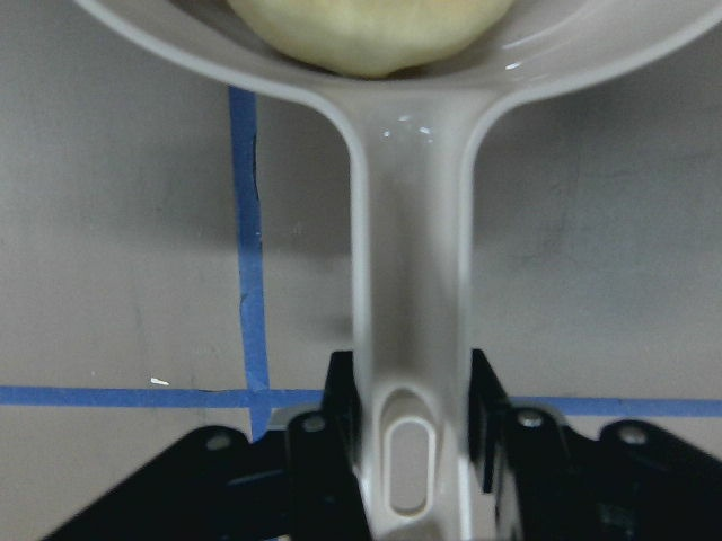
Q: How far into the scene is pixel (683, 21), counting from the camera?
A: About 13 cm.
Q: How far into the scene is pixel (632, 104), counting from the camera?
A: About 20 cm.
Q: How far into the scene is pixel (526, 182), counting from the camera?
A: About 21 cm.
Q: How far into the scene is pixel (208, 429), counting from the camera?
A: About 11 cm.
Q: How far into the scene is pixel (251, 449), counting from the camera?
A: About 10 cm.
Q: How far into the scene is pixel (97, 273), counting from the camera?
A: About 21 cm.
